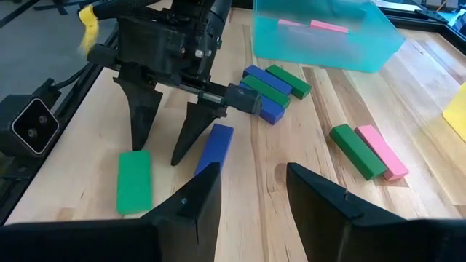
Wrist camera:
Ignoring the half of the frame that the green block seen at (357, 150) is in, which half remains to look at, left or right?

left

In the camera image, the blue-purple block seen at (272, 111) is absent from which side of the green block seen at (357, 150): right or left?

right

